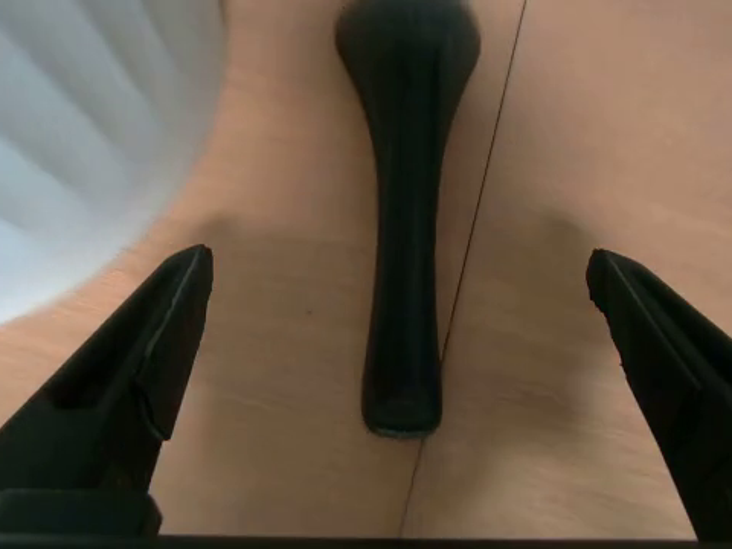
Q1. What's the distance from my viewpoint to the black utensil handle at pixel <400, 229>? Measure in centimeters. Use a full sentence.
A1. Relative to the camera, the black utensil handle at pixel <400, 229> sits at a depth of 15.7 cm.

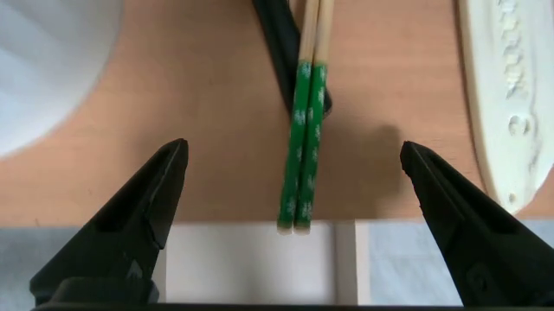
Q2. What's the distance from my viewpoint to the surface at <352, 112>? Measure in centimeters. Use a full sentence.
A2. Relative to the camera, the surface at <352, 112> sits at a depth of 15.7 cm.

